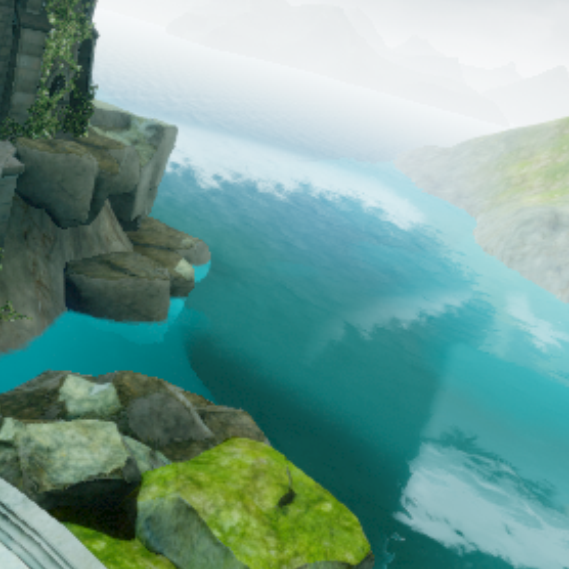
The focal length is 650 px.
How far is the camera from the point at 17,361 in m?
19.5

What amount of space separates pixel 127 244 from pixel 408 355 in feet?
63.9

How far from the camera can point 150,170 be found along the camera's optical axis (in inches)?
1155

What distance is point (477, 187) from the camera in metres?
64.3

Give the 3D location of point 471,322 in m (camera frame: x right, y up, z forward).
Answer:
(11.65, -1.96, 42.48)

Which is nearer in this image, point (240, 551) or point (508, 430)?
point (240, 551)

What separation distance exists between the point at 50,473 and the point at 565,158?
60.3 meters

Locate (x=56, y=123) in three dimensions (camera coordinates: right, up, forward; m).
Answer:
(-8.21, 5.83, 22.62)

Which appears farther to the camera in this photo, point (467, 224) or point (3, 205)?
point (467, 224)

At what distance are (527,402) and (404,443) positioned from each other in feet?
21.6

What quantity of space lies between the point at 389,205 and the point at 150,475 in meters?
53.7

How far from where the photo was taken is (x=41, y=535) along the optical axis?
7.21m

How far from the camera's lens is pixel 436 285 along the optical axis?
47189 millimetres

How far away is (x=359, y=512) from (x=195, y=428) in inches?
554

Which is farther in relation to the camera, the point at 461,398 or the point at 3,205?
the point at 461,398

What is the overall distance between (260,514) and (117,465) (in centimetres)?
258

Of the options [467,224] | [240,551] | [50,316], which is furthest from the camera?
[467,224]

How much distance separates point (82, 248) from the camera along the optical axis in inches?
924

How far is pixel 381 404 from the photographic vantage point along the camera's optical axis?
37.8 meters

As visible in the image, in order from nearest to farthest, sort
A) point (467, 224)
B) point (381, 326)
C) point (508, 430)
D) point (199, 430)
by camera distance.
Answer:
point (199, 430) < point (508, 430) < point (381, 326) < point (467, 224)

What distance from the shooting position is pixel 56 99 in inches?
870

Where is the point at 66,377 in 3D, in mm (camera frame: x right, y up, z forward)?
(-5197, -2054, 16145)

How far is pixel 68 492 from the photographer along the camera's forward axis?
1135cm
